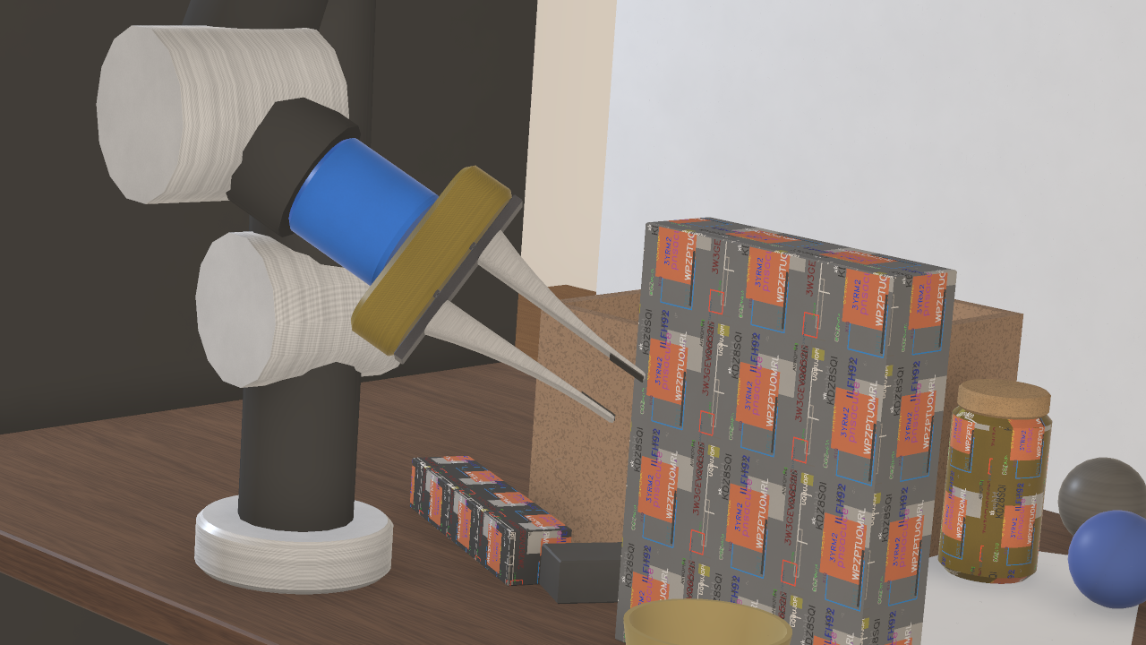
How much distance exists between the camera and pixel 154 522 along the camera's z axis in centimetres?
184.5

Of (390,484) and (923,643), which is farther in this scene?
(390,484)

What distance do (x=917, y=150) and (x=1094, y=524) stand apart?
0.571 meters

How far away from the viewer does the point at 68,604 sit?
2.136 m

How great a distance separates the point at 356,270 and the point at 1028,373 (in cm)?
89.7

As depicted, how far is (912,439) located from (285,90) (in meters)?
0.408

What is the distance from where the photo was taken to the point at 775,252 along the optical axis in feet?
5.022

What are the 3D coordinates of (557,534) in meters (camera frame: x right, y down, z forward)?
(-0.010, 0.141, 1.759)

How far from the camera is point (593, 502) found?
1.825 meters

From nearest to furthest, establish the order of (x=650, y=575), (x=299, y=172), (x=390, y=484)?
(x=299, y=172)
(x=650, y=575)
(x=390, y=484)

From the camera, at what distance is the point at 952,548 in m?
1.842

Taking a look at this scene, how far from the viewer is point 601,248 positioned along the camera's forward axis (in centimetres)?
254.7

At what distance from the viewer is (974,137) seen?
2232mm

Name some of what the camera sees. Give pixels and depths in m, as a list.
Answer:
- jar (996, 481): 1.817 m
- block (581, 571): 1.721 m

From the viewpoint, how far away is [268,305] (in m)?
1.664

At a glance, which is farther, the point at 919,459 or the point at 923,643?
the point at 923,643

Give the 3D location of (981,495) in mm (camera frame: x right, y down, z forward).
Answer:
(282, 120, 1822)

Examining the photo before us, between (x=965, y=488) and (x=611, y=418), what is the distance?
448mm
